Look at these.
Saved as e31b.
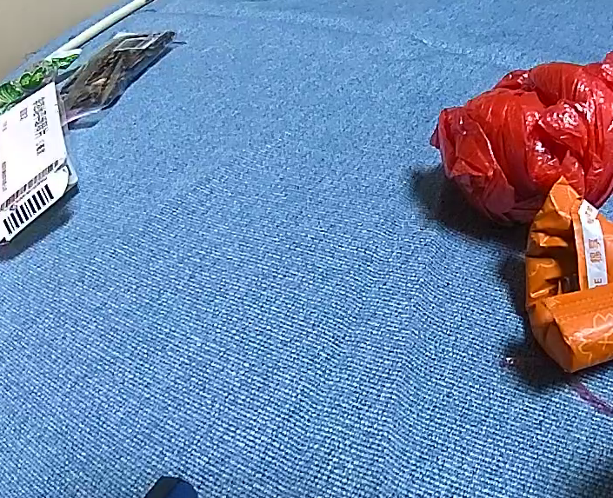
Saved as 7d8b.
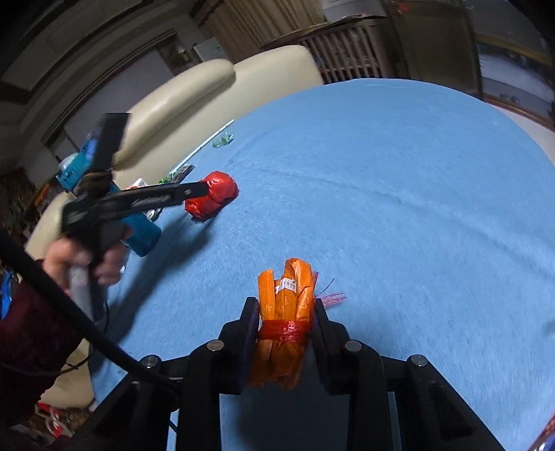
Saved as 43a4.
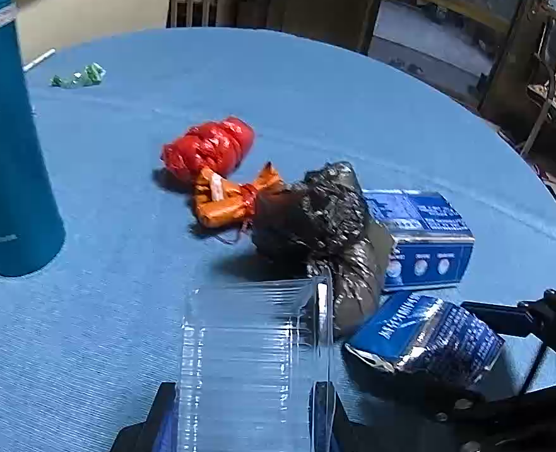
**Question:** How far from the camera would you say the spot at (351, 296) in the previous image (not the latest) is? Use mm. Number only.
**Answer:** 148

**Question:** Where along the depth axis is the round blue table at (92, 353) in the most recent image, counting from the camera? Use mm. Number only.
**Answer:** 206

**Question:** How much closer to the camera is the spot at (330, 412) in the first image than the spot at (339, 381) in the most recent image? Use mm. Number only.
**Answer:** 86

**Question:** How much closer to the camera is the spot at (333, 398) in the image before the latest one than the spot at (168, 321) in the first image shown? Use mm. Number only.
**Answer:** 65

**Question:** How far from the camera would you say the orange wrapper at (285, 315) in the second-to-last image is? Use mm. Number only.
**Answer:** 103

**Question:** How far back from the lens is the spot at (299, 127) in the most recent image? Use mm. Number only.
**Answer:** 444

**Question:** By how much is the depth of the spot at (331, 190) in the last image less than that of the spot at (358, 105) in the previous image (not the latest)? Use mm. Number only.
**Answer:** 110

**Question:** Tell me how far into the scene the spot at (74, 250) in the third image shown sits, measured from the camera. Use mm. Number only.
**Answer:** 260

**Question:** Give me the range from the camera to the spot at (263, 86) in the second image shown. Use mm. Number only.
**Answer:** 699

